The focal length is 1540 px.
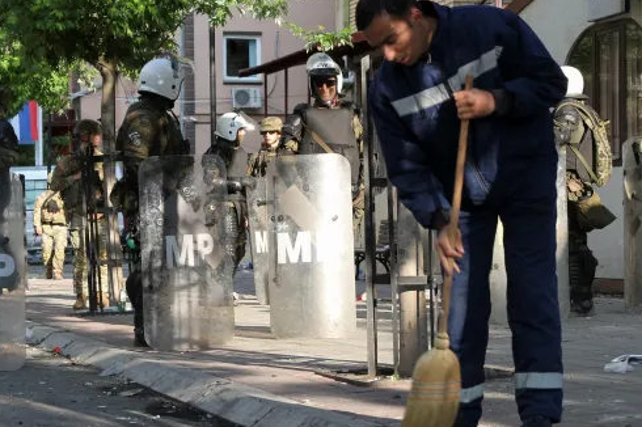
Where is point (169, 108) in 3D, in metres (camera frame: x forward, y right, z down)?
(12.32, -1.21, -0.84)

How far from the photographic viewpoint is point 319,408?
748 centimetres

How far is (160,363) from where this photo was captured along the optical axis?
9.95m

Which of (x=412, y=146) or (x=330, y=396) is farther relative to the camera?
(x=330, y=396)

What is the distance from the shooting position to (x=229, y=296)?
11.4 m

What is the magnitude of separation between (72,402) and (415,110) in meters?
3.60

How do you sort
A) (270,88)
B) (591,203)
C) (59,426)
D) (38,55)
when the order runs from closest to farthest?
(59,426), (591,203), (38,55), (270,88)

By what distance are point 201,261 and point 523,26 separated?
5.68m

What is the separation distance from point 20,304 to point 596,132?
18.4 feet

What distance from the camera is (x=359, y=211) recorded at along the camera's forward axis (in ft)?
45.3

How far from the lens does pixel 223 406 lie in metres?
8.24

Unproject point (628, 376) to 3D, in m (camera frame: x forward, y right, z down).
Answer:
(8.51, 1.69, 0.90)

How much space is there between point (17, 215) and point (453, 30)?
5.34 metres

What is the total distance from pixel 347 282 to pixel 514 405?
4.33 meters

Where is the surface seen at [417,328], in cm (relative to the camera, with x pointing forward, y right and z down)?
(844, 53, 63)

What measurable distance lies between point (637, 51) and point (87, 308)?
21.5ft

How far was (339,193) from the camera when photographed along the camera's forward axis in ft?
37.8

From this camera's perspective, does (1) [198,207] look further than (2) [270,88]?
No

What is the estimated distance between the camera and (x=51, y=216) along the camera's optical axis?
2454 centimetres

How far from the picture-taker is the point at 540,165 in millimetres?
5993

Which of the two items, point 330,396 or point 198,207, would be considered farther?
point 198,207

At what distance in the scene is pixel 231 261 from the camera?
11530mm

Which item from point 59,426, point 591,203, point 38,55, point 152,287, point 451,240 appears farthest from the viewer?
point 38,55
